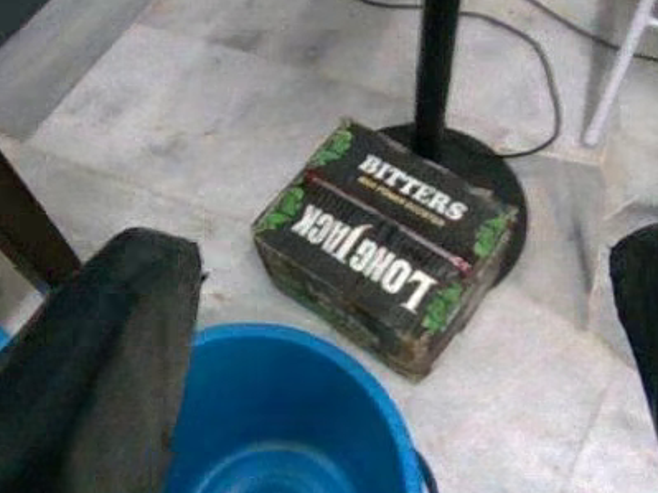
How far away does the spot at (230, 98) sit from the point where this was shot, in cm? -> I'd estimate 97.8 cm.
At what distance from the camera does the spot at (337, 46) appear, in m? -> Depth: 1.019 m.
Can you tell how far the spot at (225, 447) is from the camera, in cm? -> 71.0 cm.
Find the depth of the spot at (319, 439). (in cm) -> That's 70.5 cm.
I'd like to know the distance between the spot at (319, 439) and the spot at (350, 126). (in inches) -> 13.5 in or so.
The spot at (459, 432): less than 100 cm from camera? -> yes
